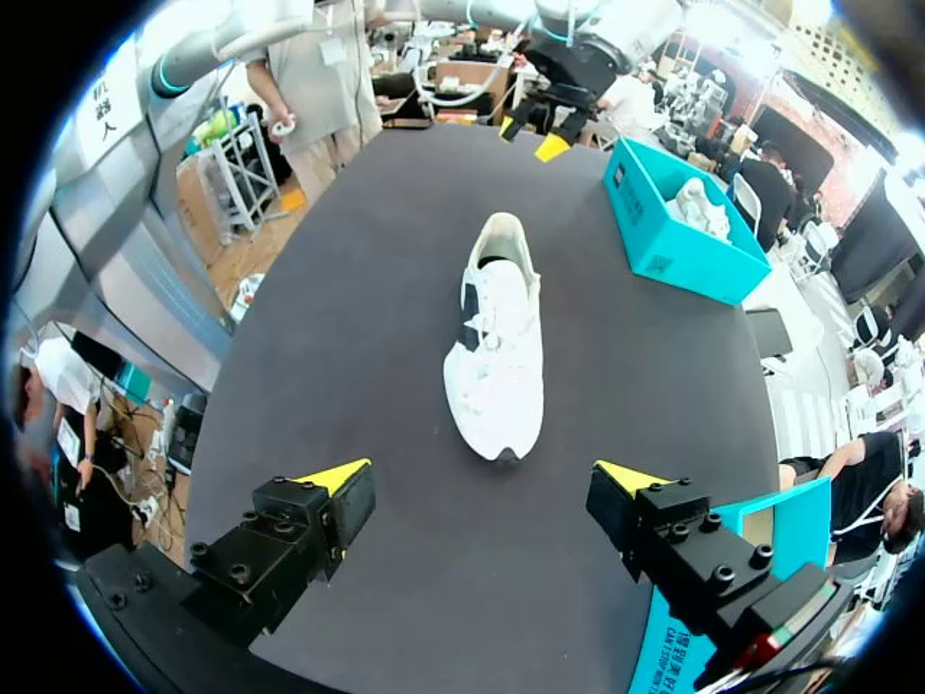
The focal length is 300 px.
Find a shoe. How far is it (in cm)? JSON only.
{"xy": [493, 367], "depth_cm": 30.4}
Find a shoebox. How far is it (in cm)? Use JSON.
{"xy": [643, 177], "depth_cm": 44.2}
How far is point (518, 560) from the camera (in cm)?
27.9
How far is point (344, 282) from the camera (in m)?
0.423
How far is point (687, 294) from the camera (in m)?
0.493
